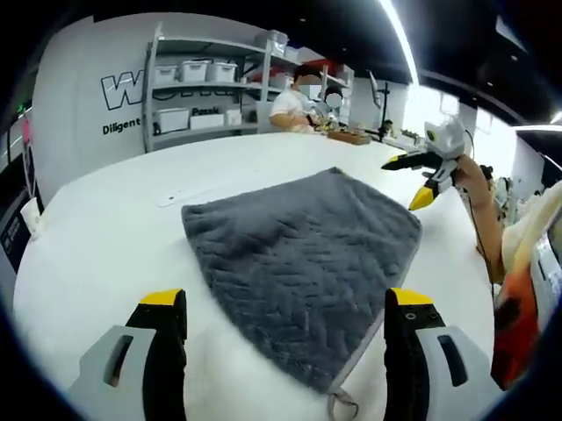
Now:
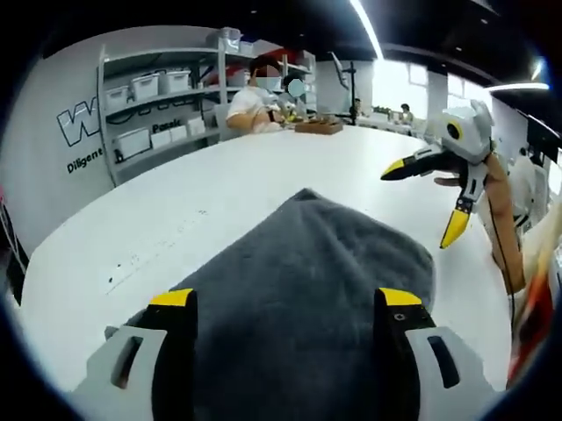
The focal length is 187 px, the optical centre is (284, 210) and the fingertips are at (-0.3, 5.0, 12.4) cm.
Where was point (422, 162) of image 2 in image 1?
[412, 159]
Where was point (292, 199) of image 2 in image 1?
[323, 172]
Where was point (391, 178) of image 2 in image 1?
[389, 168]
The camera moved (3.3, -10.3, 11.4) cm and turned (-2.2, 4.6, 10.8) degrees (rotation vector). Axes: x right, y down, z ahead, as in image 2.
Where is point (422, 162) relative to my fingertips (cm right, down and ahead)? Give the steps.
In image 1: (412, 159)
Lens distortion: too large to triangulate
Depth by eye ≈ 22.2 cm
Right of the camera ≈ 21.2 cm
Down from the camera ≈ -7.4 cm
From the fingertips = (right, down, depth) - fingertips = (21.2, -7.4, 22.2) - (-0.3, 5.0, 12.4) = (21.5, -12.4, 9.8) cm
Is that point where the fingertips would close? no
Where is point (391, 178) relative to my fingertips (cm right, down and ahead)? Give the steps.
In image 1: (389, 168)
Lens distortion: too large to triangulate
Depth by eye ≈ 26.3 cm
Right of the camera ≈ 17.2 cm
Down from the camera ≈ -5.2 cm
From the fingertips = (right, down, depth) - fingertips = (17.2, -5.2, 26.3) - (-0.3, 5.0, 12.4) = (17.5, -10.2, 13.9) cm
Is that point where the fingertips would close? no
